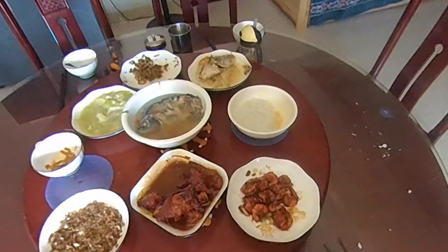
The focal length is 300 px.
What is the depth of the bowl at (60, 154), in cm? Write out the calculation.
Edges: (30, 155), (83, 155)
Real span ≈ 12.8 cm
Span in the image = 83 - 30 = 53 px
Distance = focal length × real span / span in the image = 300 × 12.8 / 53 = 72.5 cm
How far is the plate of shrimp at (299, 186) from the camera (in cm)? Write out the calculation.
Edges: (226, 199), (320, 199)
Real span ≈ 19.8 cm
Span in the image = 320 - 226 = 94 px
Distance = focal length × real span / span in the image = 300 × 19.8 / 94 = 63.2 cm
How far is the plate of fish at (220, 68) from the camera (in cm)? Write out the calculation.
Edges: (189, 78), (249, 62)
Real span ≈ 19.3 cm
Span in the image = √((249 - 189)² + (78 - 62)²) = 62 px
Distance = focal length × real span / span in the image = 300 × 19.3 / 62 = 93.4 cm
